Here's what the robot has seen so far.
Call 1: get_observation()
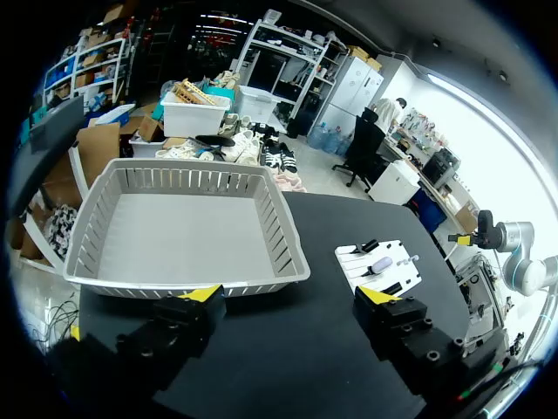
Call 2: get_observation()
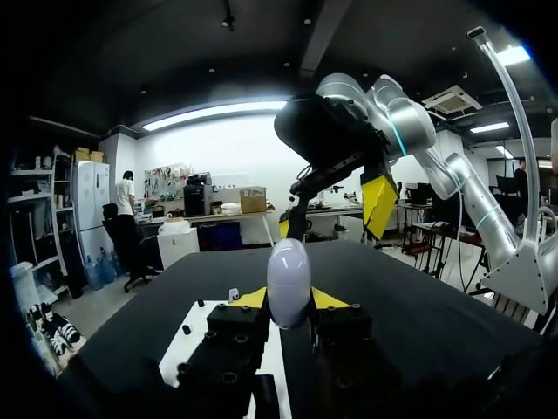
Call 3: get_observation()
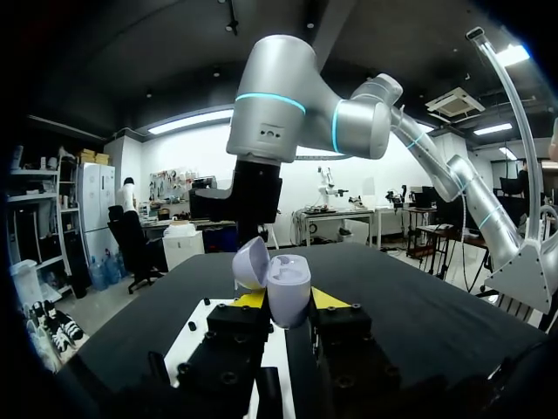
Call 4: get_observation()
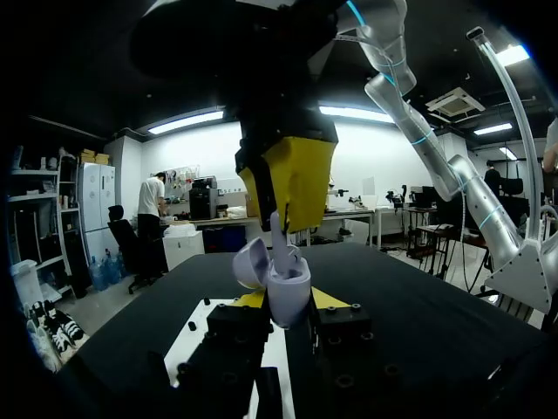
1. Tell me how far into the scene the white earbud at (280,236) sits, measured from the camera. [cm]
8.3 centimetres.
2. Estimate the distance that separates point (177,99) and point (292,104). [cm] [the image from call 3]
362.6 centimetres.
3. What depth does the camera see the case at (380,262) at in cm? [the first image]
34.7 centimetres.
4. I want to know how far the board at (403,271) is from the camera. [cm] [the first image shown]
43.5 centimetres.
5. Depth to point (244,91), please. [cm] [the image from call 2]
249.1 centimetres.
